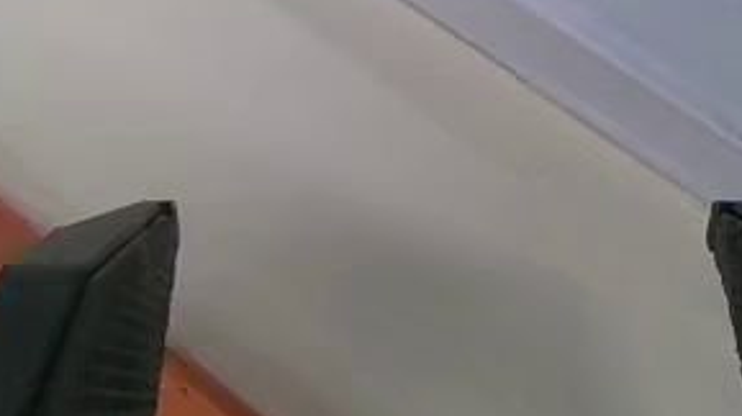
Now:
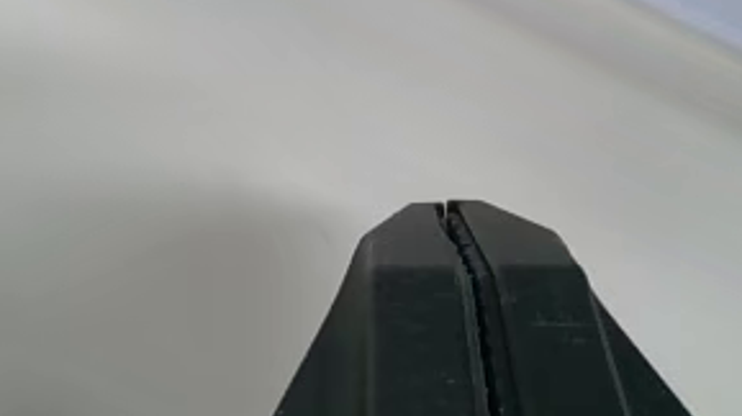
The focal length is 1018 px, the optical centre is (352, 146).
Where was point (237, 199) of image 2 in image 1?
out of view
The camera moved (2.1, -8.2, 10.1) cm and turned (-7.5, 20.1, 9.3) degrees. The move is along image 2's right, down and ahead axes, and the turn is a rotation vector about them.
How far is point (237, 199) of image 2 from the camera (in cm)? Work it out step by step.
Same point in image 1: out of view, so can't triangulate
Depth by eye ≈ 13.5 cm
